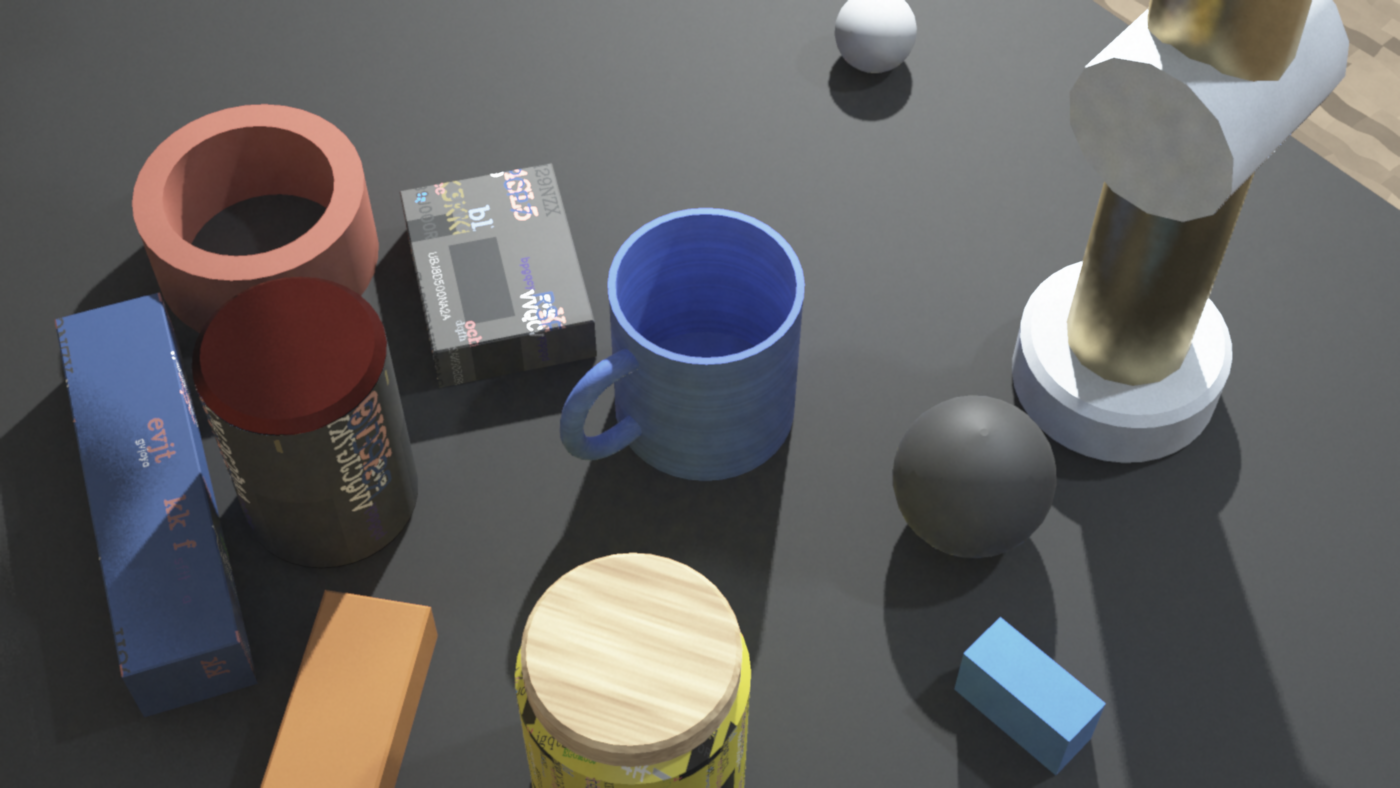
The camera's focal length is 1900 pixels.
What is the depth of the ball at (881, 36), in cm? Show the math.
Actual size ~ 3.9 cm
Opposite edges: (835, 36), (915, 36)
Apparent size = 915 - 835 = 80 px
Distance from the camera = focal length * actual size / apparent size = 1900 * 3.9 / 80 = 92.6 cm
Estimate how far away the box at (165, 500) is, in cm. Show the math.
Actual size ~ 4.8 cm
Opposite edges: (92, 518), (212, 490)
Apparent size = sqrt((212 - 92)**2 + (518 - 490)**2) = 123 px
Distance from the camera = focal length * actual size / apparent size = 1900 * 4.8 / 123 = 74.1 cm
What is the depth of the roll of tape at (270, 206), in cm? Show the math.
Actual size ~ 10.0 cm
Opposite edges: (141, 237), (365, 185)
Apparent size = sqrt((365 - 141)**2 + (237 - 185)**2) = 230 px
Distance from the camera = focal length * actual size / apparent size = 1900 * 10.0 / 230 = 82.6 cm
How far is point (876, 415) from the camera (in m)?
0.839
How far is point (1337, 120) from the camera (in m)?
2.151
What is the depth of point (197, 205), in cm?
88.7
